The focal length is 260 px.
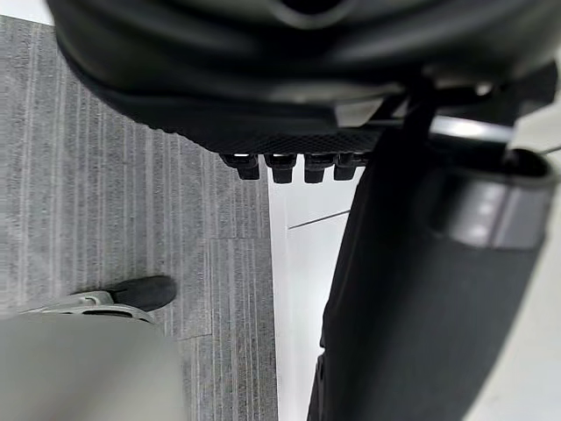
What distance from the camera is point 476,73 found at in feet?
0.145

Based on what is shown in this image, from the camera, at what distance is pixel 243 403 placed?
61.5 cm

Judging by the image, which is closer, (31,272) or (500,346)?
(500,346)

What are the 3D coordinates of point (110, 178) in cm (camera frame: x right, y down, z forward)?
(-37.3, -9.2, 53.7)

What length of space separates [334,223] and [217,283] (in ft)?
1.072

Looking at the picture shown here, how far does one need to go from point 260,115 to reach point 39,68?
740 mm

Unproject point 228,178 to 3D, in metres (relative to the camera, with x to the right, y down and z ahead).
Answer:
(-0.160, -0.112, 0.654)

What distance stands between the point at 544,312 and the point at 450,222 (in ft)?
0.837

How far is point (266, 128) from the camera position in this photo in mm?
60

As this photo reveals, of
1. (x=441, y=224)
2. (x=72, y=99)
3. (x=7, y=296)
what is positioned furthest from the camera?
(x=72, y=99)

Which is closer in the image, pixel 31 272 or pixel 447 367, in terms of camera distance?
pixel 447 367

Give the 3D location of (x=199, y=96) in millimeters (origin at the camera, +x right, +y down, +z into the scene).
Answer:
(-18, -25, 51)

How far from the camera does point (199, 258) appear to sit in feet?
1.964

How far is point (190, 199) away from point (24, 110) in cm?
34.4

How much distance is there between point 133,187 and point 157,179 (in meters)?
0.049

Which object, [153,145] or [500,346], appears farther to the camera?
[153,145]

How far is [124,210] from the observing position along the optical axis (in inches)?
21.28

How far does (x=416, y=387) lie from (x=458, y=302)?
0.056ft

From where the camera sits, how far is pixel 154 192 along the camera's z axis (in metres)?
0.572

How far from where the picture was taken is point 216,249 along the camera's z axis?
0.618m

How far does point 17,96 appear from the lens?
494mm

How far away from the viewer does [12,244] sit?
1.495 ft

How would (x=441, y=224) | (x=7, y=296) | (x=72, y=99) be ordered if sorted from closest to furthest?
(x=441, y=224)
(x=7, y=296)
(x=72, y=99)
